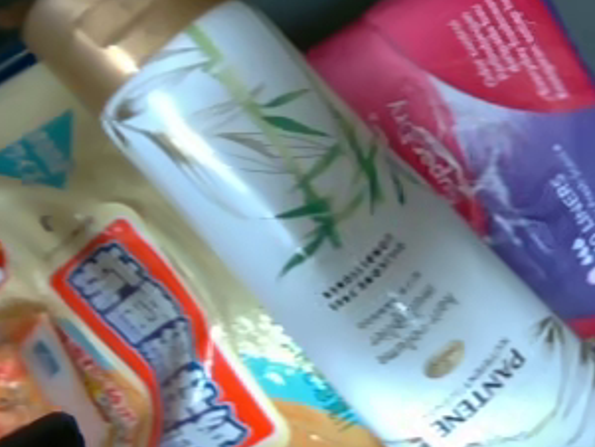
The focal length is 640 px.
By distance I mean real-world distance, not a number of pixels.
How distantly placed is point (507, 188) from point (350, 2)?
10.1cm

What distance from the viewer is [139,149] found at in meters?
0.16

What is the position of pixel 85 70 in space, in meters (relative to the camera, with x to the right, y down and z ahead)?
(-0.047, -0.035, 0.158)

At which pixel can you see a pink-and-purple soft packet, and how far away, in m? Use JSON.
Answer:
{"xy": [538, 145], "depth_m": 0.186}

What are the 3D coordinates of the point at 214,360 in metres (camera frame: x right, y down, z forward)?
(-0.025, 0.043, 0.209)

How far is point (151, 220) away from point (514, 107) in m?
0.12

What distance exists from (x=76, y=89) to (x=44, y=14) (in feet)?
0.06

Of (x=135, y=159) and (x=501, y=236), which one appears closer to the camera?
(x=135, y=159)

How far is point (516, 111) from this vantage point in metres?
0.18

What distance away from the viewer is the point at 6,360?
8.31 inches

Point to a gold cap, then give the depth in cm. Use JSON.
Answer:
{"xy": [127, 10], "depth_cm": 15.2}

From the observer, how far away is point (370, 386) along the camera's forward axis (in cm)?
16.7

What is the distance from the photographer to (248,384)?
0.684 ft

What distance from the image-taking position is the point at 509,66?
0.18 m

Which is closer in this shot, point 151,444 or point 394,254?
point 394,254

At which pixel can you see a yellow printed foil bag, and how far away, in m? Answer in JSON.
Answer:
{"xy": [14, 206], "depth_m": 0.211}

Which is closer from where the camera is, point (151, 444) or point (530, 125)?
point (530, 125)

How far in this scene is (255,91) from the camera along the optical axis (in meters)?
0.15

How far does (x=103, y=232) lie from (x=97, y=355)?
0.04 meters

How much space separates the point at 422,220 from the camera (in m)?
0.17
